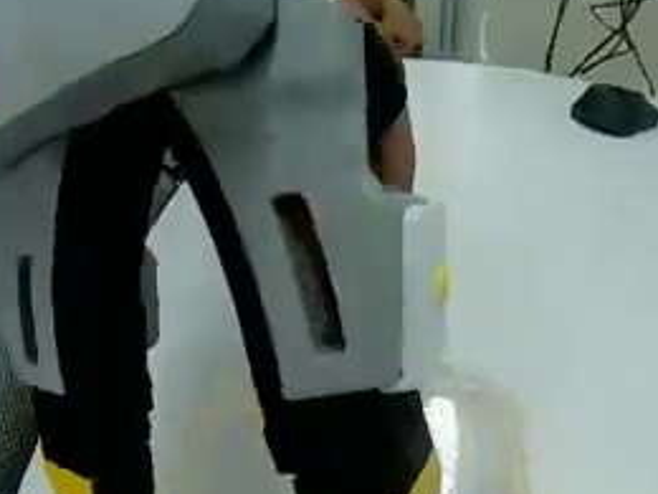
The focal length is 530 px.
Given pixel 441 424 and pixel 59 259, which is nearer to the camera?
pixel 59 259

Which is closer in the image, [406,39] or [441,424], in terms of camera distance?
[441,424]

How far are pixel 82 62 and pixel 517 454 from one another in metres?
0.23

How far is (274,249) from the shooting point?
87mm

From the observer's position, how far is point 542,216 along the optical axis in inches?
13.61

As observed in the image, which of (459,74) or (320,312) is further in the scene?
(459,74)

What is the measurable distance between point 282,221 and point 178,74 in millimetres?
30

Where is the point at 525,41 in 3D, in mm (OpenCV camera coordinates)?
(995, -1198, 2658)

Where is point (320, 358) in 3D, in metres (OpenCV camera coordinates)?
(-0.002, 0.018, 0.087)

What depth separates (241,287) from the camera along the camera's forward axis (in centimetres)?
9.3

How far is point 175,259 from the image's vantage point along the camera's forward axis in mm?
343

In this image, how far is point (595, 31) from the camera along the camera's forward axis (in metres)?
2.48

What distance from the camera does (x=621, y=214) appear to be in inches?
13.73

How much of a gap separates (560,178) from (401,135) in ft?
1.05

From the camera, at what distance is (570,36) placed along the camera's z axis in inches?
98.36

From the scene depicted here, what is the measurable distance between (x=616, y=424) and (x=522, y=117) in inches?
12.53

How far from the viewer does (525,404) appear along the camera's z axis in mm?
236

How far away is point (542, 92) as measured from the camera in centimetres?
50.9

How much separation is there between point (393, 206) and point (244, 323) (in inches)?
1.34

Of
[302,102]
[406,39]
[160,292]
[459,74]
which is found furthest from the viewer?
[406,39]

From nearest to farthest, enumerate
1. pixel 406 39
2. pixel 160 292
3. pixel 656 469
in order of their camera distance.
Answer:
pixel 656 469 < pixel 160 292 < pixel 406 39

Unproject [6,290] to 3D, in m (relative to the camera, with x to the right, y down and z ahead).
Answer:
(-0.080, 0.004, 0.116)
